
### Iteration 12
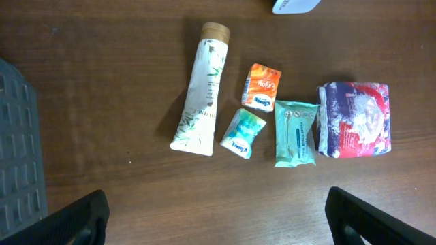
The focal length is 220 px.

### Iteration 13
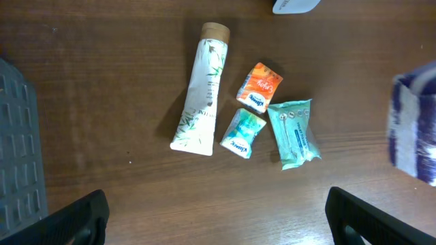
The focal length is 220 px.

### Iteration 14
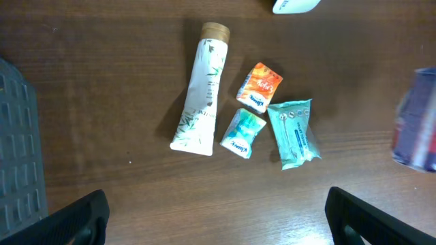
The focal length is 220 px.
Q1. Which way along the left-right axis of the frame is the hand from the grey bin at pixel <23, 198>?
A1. Right.

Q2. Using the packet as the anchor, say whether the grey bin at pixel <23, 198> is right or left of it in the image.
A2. Left.

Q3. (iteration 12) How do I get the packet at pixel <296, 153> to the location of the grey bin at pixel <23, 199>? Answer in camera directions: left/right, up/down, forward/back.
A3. Left by 367 mm, down by 40 mm, back by 118 mm.

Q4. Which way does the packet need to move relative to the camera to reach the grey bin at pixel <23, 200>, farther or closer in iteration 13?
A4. Closer.

